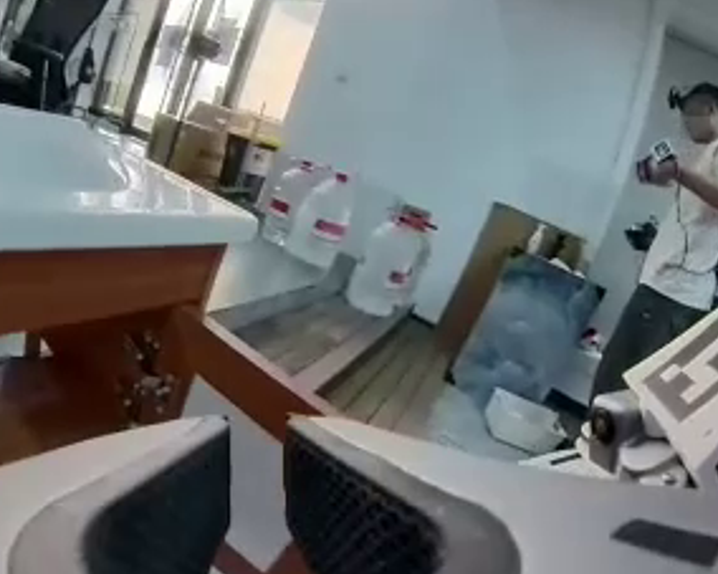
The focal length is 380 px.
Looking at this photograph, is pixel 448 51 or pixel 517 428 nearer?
pixel 517 428

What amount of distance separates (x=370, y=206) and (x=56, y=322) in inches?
96.95

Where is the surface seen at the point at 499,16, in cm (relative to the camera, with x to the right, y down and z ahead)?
(105.9, -177.2, 227.1)

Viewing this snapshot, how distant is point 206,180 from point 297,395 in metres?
2.972

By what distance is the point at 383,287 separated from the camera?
203.4cm

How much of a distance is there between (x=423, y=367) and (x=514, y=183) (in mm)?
1331

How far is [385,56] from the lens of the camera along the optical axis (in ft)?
8.412

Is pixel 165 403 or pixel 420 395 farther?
pixel 420 395

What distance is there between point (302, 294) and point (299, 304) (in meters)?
0.047

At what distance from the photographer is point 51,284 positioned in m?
0.211

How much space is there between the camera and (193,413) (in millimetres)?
373

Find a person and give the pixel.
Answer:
(696, 221)

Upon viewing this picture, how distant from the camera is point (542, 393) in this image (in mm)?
2065

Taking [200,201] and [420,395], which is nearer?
[200,201]

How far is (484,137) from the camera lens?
8.100ft

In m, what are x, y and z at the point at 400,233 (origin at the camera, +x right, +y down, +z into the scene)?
(0.219, -0.270, 2.009)

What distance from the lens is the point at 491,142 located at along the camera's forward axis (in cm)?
246.0

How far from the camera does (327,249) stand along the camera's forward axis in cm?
211.5
